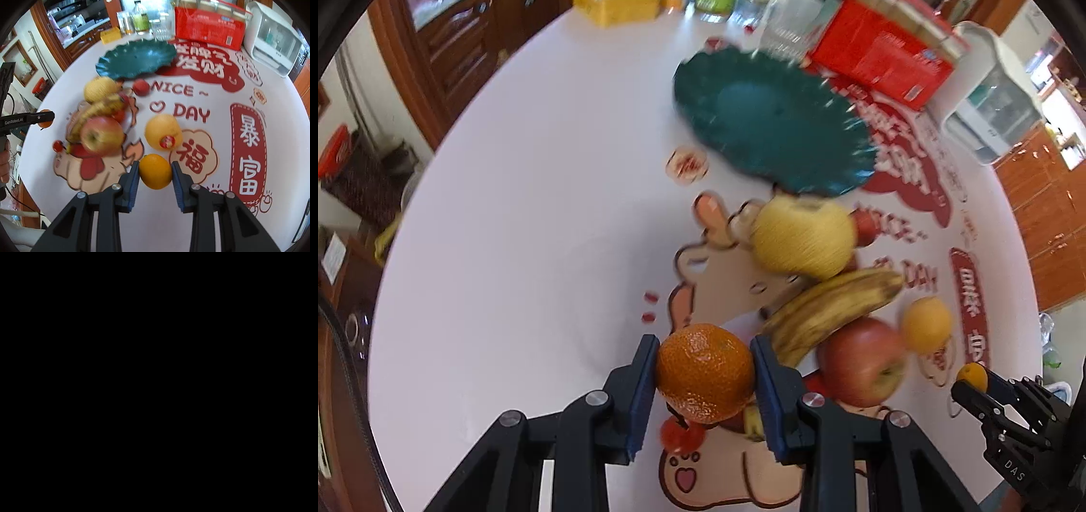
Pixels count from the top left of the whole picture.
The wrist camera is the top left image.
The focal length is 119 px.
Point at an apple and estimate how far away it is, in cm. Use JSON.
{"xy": [102, 135], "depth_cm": 14.8}
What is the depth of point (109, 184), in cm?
17.2
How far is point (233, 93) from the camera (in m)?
0.226
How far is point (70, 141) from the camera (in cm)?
18.9
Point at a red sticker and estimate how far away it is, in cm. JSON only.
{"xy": [168, 142], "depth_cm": 15.1}
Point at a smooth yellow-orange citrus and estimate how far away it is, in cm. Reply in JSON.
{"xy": [155, 171], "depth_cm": 10.4}
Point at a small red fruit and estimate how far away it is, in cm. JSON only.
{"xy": [141, 87], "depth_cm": 21.6}
